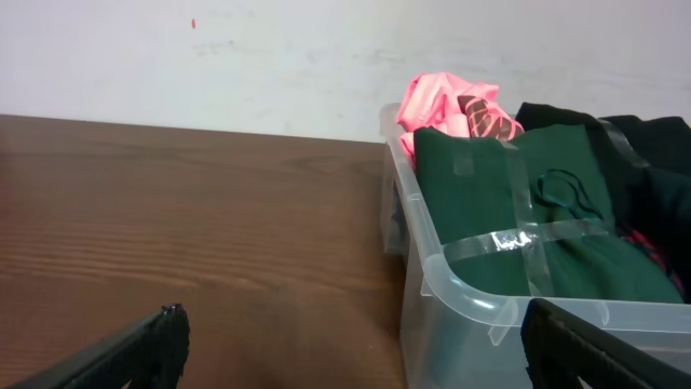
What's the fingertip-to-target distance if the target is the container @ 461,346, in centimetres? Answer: 11.4 cm
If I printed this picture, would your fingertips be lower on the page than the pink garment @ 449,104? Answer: yes
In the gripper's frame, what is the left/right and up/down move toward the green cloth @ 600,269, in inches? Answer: right 5.6 in; down 2.0 in
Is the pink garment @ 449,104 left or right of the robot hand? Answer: right
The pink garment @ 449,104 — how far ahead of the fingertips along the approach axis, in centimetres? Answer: 25.6 cm
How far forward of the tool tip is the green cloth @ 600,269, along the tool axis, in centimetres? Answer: 8.5 cm
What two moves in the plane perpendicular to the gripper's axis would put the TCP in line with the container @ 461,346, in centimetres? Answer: right 6.0 cm; down 7.8 cm
